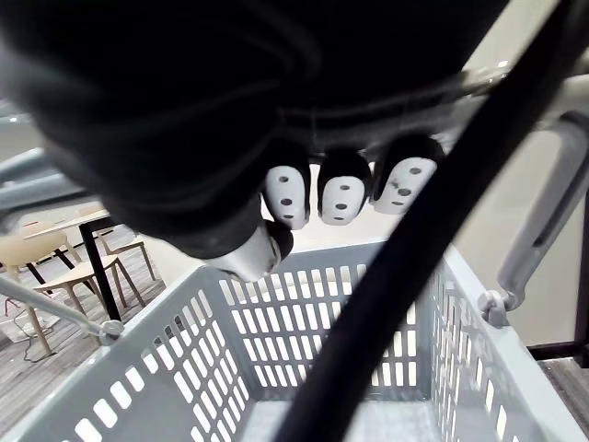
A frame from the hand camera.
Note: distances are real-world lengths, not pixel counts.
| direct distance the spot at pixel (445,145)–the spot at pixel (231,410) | 14 inches |
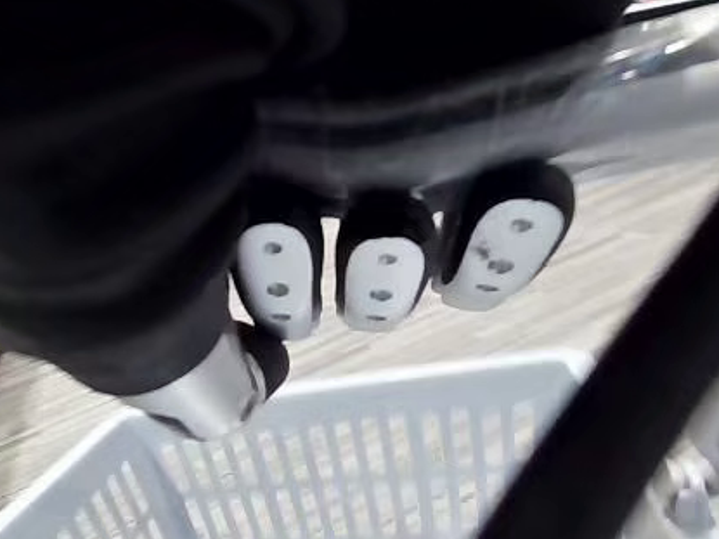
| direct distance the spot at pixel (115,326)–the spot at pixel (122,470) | 9 inches |
